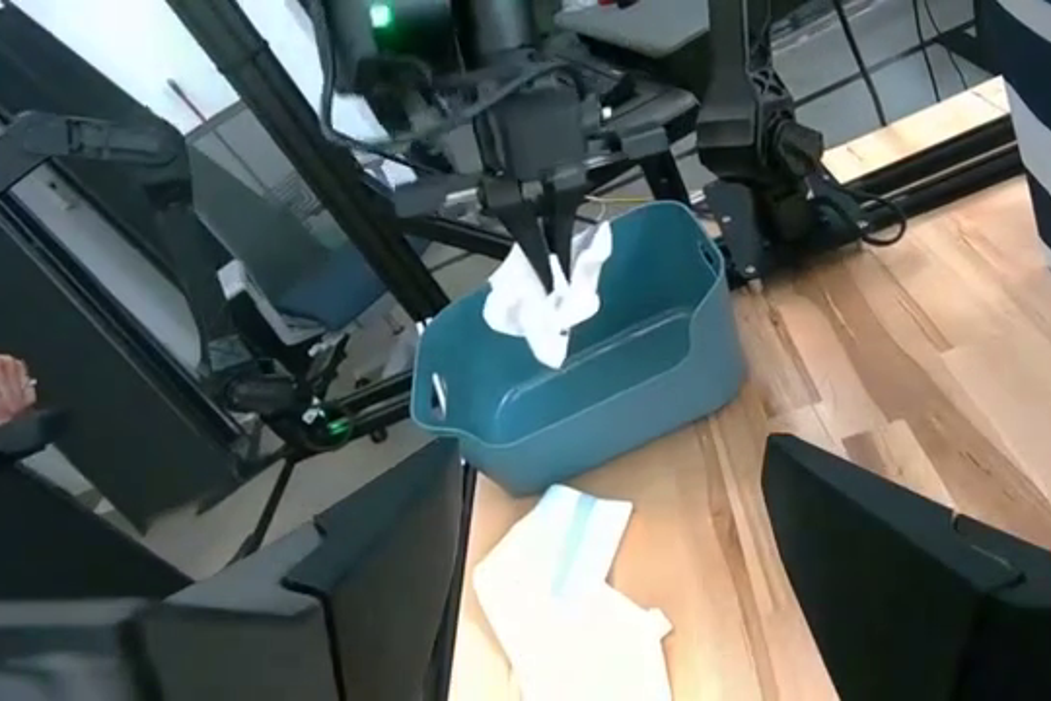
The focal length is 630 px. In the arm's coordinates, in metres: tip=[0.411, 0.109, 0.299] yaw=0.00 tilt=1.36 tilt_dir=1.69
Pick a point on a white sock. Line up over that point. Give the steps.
White sock: at (549, 302)
Where the gripper would land: below the image
Offset right in the image: about -0.082 m
Offset up in the image: about 0.289 m
Image right, in the arm's axes = (cos(yaw), sin(yaw)) = (cos(0.00), sin(0.00)) = (1.000, 0.000)
Image up, in the arm's axes = (-sin(yaw), cos(yaw)) = (0.000, 1.000)
Move = offset right * image right + offset up * image up = -0.082 * (1.000, 0.000) + 0.289 * (0.000, 1.000) = (-0.082, 0.289) m
Target = tip + move = (0.411, 0.109) + (-0.082, 0.289) = (0.329, 0.398) m
Distance to move = sqrt((-0.082)^2 + 0.289^2) = 0.300 m
Lined up already (within 0.02 m)? 0.300 >= 0.02, so no
